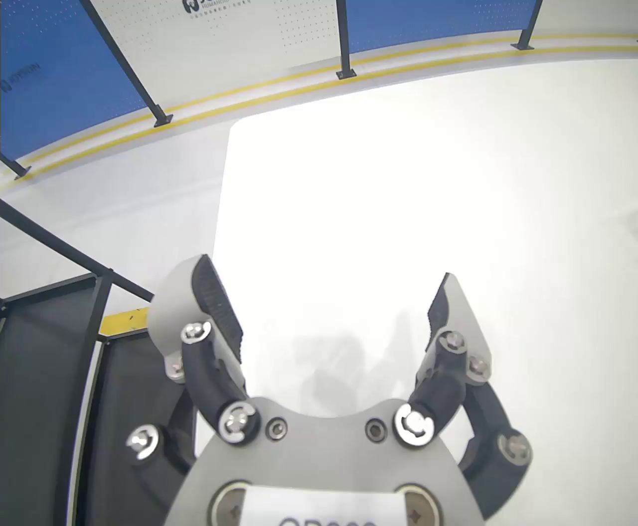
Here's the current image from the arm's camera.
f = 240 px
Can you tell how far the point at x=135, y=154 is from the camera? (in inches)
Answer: 61.2 inches
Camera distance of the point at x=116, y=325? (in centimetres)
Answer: 90.0 centimetres
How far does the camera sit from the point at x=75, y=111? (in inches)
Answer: 55.1 inches
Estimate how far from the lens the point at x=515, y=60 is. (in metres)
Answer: 1.653 metres
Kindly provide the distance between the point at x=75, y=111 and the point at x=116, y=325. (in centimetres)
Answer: 154.5 centimetres
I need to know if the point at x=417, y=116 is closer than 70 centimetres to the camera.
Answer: yep
